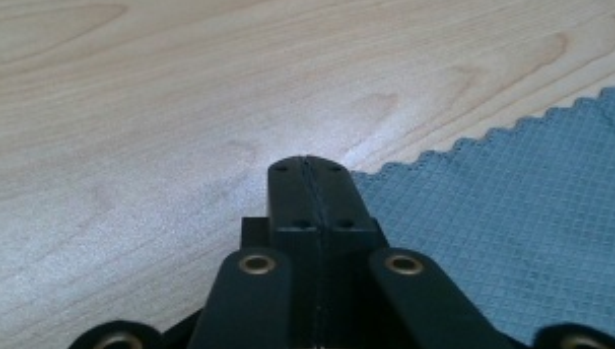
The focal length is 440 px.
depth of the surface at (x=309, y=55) 14.8 cm.
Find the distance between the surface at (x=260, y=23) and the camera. 14.9 cm.
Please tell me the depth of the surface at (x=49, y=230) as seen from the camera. 10.4 cm.
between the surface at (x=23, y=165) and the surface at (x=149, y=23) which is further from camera The surface at (x=149, y=23).
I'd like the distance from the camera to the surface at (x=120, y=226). 10.8 cm.
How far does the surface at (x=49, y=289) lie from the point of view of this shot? 9.8 cm.
